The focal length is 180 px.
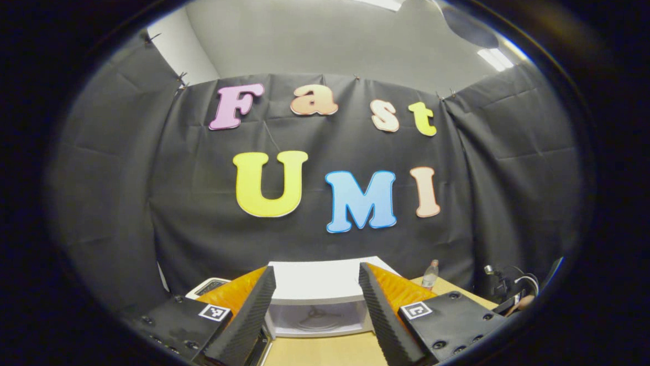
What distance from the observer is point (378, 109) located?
3.087 ft

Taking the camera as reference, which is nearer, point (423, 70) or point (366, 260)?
point (366, 260)

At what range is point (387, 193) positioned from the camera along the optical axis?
863mm

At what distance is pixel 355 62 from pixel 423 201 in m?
2.070

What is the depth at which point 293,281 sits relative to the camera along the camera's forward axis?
452 millimetres

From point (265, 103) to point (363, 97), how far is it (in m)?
0.582

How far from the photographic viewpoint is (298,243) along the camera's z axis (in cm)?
74.2

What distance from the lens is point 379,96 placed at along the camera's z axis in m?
0.976

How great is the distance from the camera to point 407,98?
1.018m

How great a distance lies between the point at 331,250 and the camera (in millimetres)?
766

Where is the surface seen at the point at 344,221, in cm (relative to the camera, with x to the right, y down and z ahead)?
(9.0, 20.4, 80.3)

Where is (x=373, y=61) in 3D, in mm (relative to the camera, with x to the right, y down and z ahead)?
(646, -1737, 1659)

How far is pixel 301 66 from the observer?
73.14 inches

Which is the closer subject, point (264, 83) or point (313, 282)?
point (313, 282)

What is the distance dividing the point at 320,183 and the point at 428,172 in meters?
0.640

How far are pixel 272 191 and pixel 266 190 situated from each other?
0.100 ft
